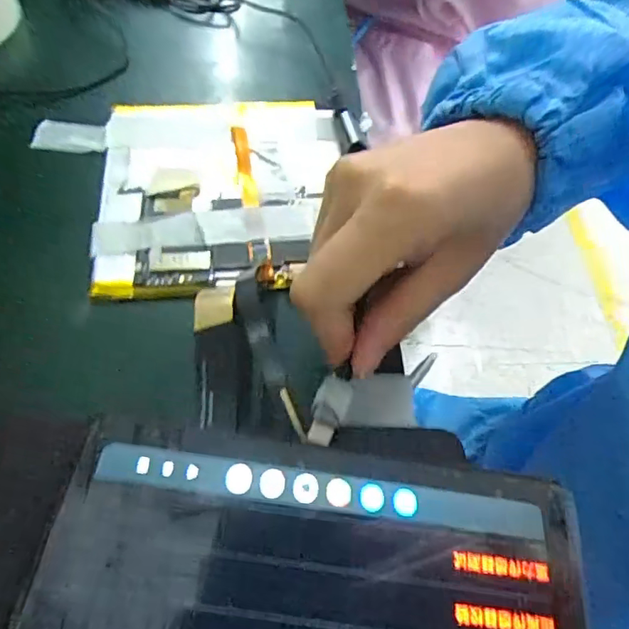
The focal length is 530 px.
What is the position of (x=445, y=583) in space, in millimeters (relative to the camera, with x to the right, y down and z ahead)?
(37, 76, 149)

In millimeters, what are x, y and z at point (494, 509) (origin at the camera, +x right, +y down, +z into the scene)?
(55, 59, 161)

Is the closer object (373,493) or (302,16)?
(373,493)

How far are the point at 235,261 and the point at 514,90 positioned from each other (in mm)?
129

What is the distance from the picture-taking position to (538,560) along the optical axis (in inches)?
6.07

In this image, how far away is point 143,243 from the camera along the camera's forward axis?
23.3 centimetres

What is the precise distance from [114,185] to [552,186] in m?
0.197

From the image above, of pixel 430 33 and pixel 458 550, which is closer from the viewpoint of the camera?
pixel 458 550

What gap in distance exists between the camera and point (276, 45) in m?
0.339

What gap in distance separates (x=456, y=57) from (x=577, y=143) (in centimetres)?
7.4

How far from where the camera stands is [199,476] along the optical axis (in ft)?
0.521

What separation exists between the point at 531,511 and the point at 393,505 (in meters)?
0.043

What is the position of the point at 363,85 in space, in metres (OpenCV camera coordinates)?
(0.061, -0.288, 0.665)

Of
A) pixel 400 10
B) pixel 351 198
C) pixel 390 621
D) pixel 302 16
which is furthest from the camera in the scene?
pixel 400 10

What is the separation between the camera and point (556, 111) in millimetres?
188

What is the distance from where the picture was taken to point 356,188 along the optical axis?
165 millimetres

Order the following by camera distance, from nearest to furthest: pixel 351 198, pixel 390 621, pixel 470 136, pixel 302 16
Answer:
pixel 390 621 < pixel 351 198 < pixel 470 136 < pixel 302 16

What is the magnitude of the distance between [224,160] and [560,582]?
22.5 cm

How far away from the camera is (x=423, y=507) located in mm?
159

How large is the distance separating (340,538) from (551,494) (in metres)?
0.068

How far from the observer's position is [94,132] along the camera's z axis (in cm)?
27.8

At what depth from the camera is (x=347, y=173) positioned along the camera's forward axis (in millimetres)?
172
